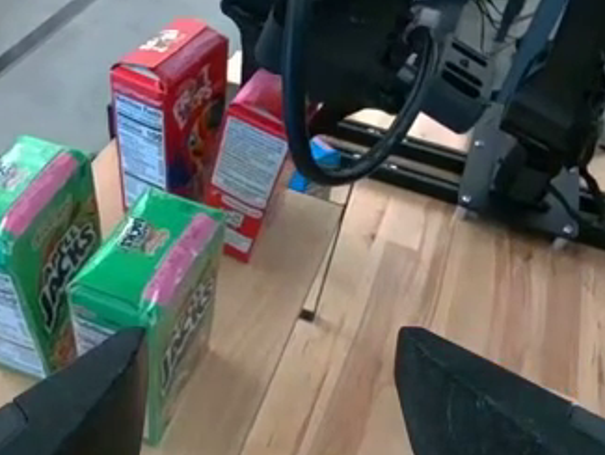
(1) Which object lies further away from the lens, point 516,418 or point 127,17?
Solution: point 127,17
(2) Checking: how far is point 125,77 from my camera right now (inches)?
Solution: 13.5
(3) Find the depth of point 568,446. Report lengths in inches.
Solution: 2.7
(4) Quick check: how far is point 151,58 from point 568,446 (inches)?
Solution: 12.9
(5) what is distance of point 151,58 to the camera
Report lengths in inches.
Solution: 13.7
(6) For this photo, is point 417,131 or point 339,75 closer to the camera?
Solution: point 339,75
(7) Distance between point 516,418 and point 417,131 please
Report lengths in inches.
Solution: 29.5
